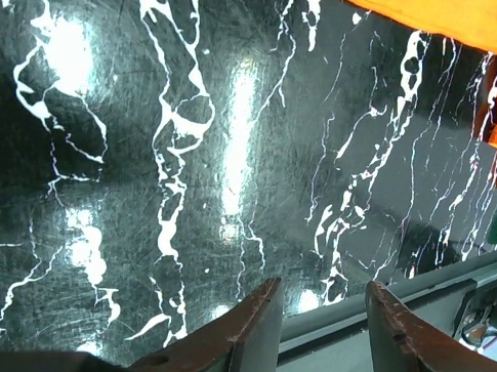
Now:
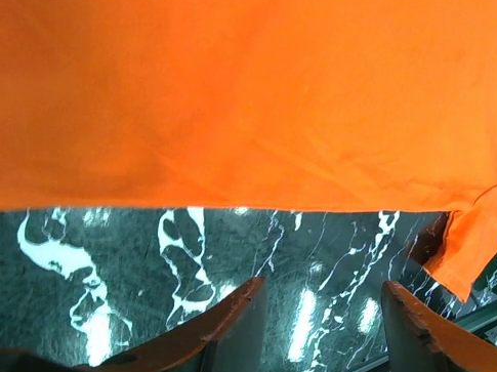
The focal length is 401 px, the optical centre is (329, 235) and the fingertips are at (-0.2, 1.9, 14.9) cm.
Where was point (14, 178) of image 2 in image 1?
out of view
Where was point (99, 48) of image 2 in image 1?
out of view
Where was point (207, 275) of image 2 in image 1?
[203, 80]
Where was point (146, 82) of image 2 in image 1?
out of view
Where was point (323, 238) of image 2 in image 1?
[340, 77]
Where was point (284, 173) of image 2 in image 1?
out of view
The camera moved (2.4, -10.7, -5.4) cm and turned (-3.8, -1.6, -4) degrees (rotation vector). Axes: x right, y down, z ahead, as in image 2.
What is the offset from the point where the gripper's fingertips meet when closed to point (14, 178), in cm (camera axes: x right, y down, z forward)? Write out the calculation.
Match in image 1: out of view, so can't triangulate
Estimated depth ≈ 14.4 cm
Right of the camera ≈ -11.5 cm
Down from the camera ≈ -2.1 cm
Offset = (right, down, depth) - fingertips = (-11.5, -2.1, 14.4) - (-0.2, 1.9, 14.9) = (-11.3, -4.0, -0.5) cm
Would closing now pinch that exact spot? no
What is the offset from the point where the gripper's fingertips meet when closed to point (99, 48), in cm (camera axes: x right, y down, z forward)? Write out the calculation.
Match in image 1: out of view, so can't triangulate
Estimated depth ≈ 13.9 cm
Right of the camera ≈ -8.1 cm
Down from the camera ≈ -6.6 cm
Offset = (right, down, depth) - fingertips = (-8.1, -6.6, 13.9) - (-0.2, 1.9, 14.9) = (-7.9, -8.5, -1.0) cm
Would closing now pinch that exact spot? no
